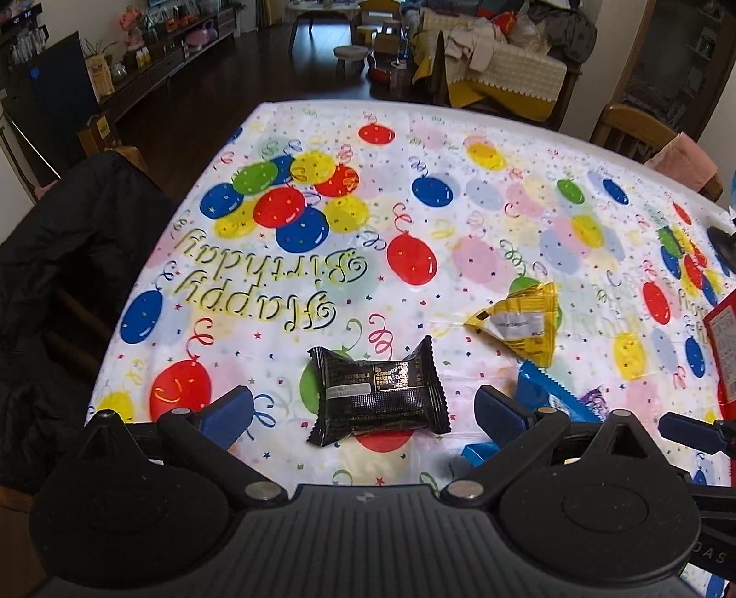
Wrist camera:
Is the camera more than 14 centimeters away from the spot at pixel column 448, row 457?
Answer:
yes
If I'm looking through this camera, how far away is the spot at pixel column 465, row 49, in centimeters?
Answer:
129.8 centimeters, roughly.
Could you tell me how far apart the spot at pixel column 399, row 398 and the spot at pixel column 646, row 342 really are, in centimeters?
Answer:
Roughly 23.9 centimeters.
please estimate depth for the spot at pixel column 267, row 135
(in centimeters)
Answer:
34.6 centimeters.
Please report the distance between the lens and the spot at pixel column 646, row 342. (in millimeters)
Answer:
The camera is 231 millimeters from the spot at pixel column 646, row 342.
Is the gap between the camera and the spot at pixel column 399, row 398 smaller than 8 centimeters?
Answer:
no
